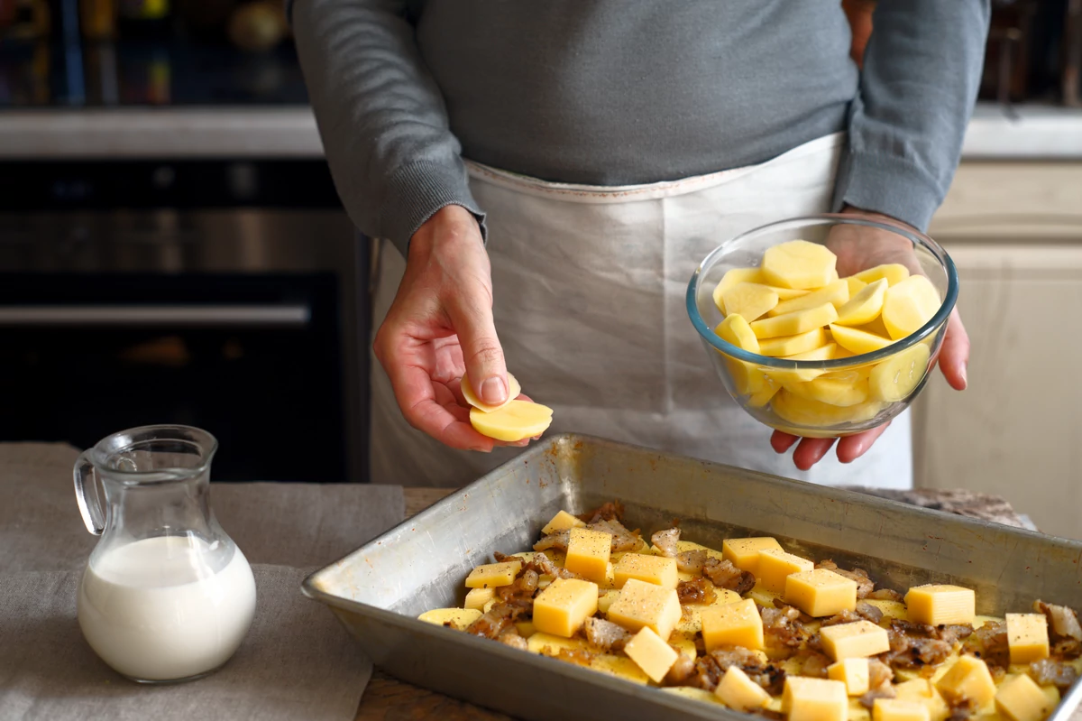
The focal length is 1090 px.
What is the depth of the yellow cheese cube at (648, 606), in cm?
84.0
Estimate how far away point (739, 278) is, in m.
1.057
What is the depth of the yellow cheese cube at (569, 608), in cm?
84.7
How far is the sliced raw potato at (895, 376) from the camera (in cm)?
92.1
